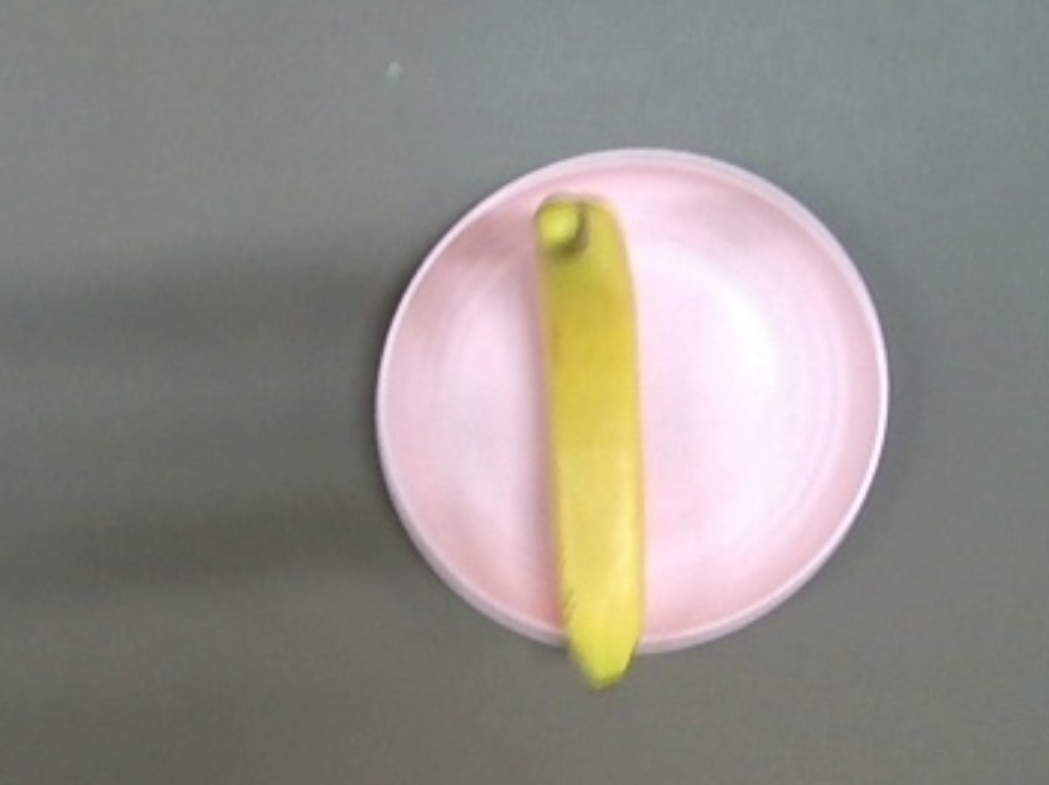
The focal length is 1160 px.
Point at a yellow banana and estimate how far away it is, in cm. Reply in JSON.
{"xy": [582, 244], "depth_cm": 37.9}
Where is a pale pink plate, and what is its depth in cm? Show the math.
Position in the image: (762, 346)
Edge pixels: (379, 399), (885, 399)
Size in the image = 885 - 379 = 506 px
Real size: about 19.7 cm
Distance = focal length * real size / size in the image = 1160 * 19.7 / 506 = 45.2 cm
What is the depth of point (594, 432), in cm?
43.3
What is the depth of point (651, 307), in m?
0.455
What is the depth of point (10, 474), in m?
0.503
